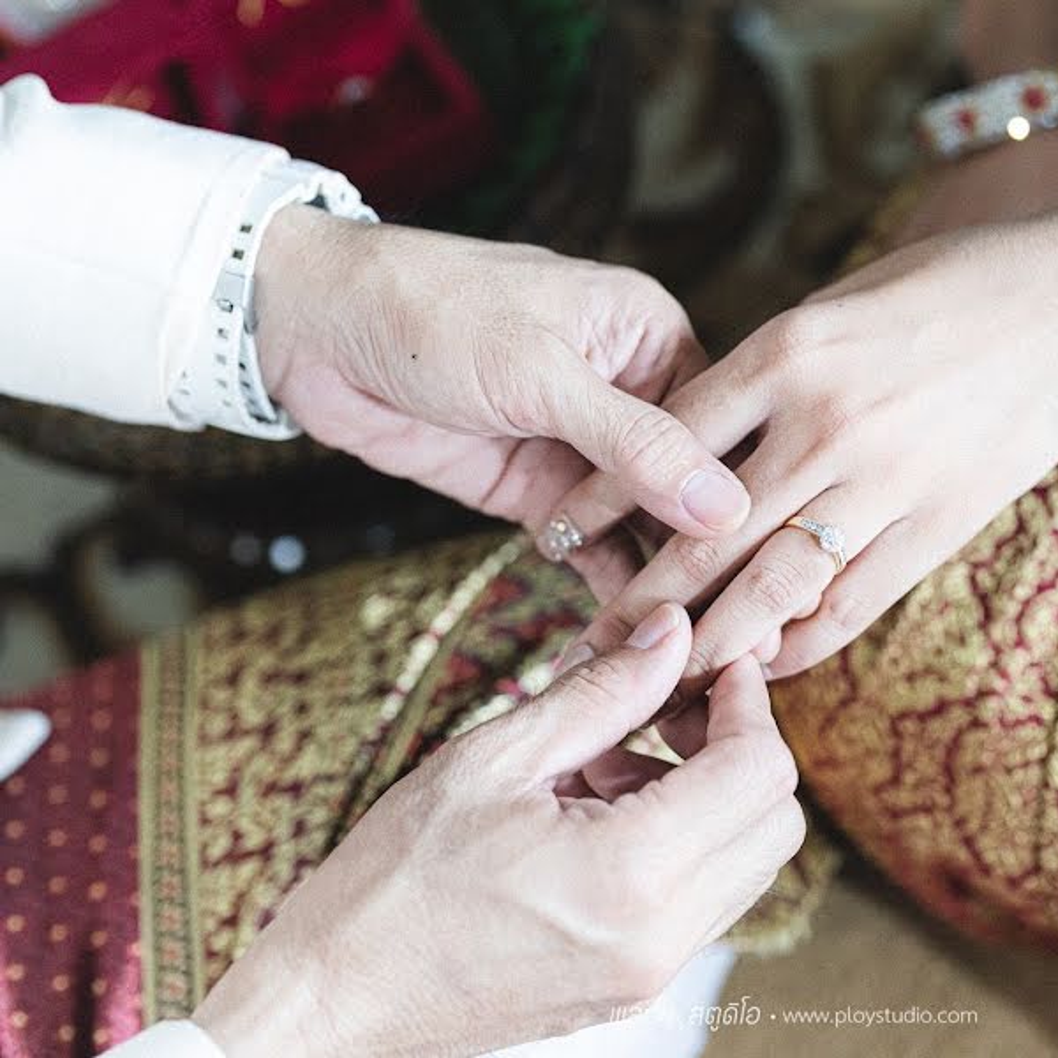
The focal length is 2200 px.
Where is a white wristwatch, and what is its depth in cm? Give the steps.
Pixel: (233, 307)
Endpoints: (208, 424), (304, 163)
Apparent span = sqrt((304 - 208)^2 + (424 - 163)^2) = 278 px
Actual span: about 6.4 cm
Depth = focal length * actual span / apparent span = 2200 * 6.4 / 278 = 50.6 cm
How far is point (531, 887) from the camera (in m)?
0.43
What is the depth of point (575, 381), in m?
0.48
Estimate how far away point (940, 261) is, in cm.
49.2
